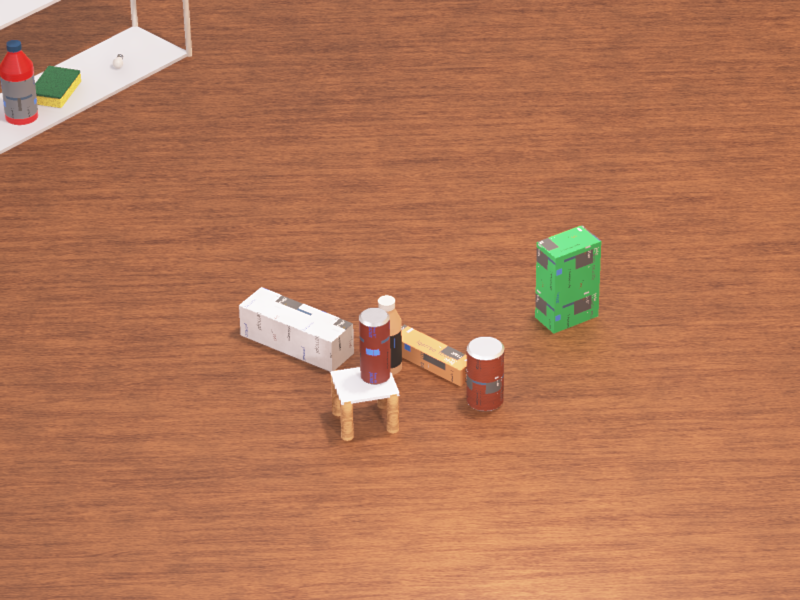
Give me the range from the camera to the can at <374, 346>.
458 cm
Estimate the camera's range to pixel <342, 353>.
482 cm
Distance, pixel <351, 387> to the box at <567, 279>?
48 cm
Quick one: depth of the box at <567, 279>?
484 cm
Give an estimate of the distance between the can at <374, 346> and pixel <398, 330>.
18 cm
